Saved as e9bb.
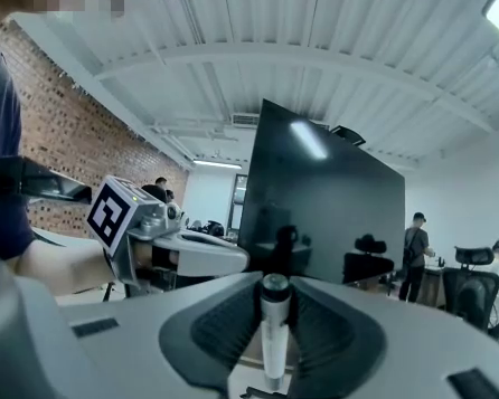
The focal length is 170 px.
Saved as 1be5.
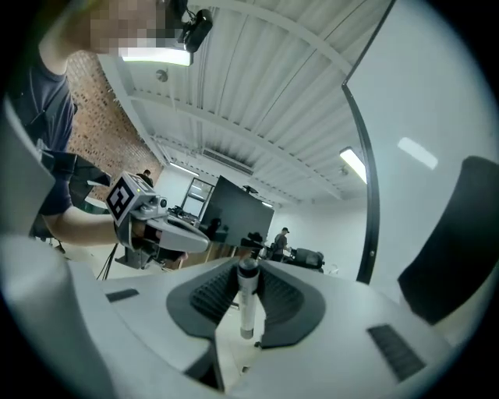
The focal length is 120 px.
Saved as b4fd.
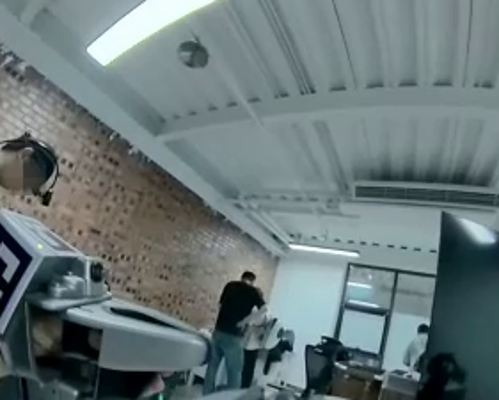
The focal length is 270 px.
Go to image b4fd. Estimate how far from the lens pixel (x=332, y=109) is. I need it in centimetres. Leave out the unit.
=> 187.4
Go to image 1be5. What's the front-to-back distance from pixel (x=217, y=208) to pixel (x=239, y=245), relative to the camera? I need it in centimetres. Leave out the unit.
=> 28.5
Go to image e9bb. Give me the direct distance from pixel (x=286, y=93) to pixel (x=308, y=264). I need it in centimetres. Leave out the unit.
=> 212.3
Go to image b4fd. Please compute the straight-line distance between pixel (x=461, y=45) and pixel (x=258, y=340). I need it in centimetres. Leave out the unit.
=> 354.5
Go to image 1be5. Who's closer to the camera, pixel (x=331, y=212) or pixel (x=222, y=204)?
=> pixel (x=222, y=204)
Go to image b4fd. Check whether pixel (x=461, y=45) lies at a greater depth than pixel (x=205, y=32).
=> No
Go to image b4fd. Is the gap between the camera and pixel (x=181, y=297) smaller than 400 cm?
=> Yes
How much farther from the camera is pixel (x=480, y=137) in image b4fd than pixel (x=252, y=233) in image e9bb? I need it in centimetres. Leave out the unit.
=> 119.0
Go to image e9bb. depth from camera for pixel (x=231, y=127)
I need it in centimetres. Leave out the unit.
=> 241.6
